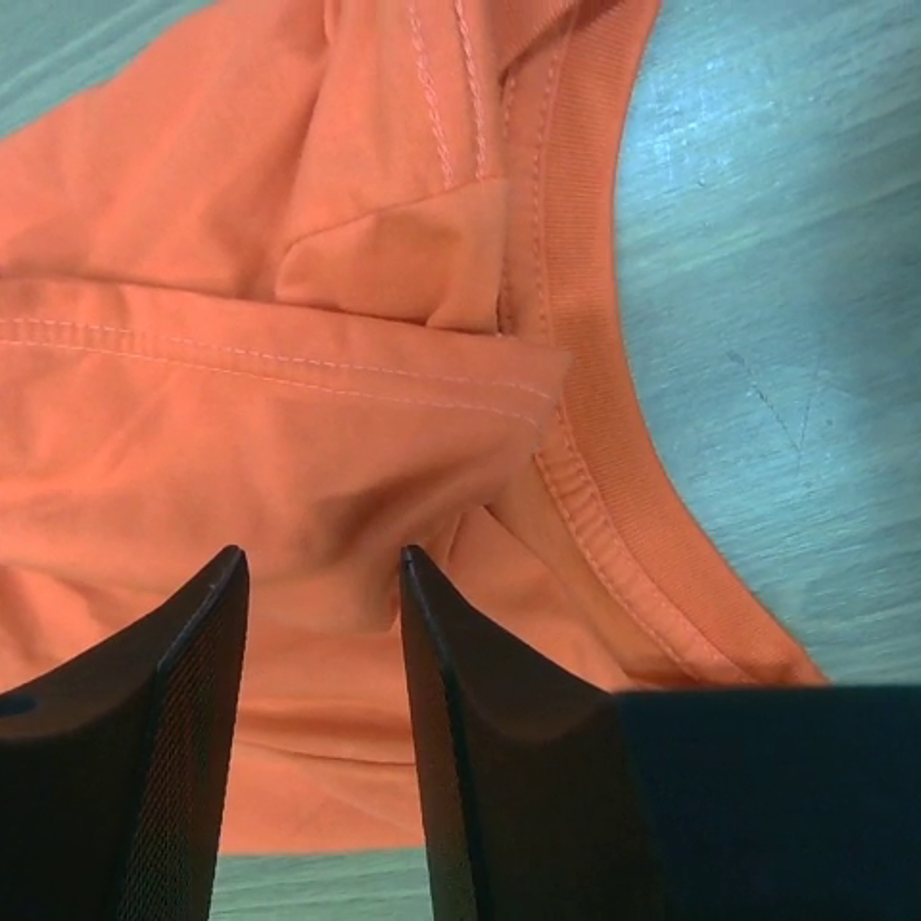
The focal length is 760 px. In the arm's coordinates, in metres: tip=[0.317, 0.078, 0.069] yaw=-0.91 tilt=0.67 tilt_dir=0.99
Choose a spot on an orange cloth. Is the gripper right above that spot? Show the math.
Orange cloth: at (265, 298)
Going straight down, the gripper lands at: (352, 523)
Error right in the picture: about -0.023 m
Error up in the picture: about 0.050 m
Picture right, in the arm's axes = (cos(yaw), sin(yaw)) = (cos(-0.91), sin(-0.91)) = (0.614, -0.790)
Picture up, in the arm's axes = (-sin(yaw), cos(yaw)) = (0.790, 0.614)
Move = error right * picture right + error up * picture up = -0.023 * (0.614, -0.790) + 0.050 * (0.790, 0.614) = (0.025, 0.049) m
Goal = tip + move = (0.317, 0.078) + (0.025, 0.049) = (0.342, 0.127) m
Distance to move = sqrt(0.025^2 + 0.049^2) = 0.055 m
Lined up (within 0.02 m)? 0.055 >= 0.02, so no
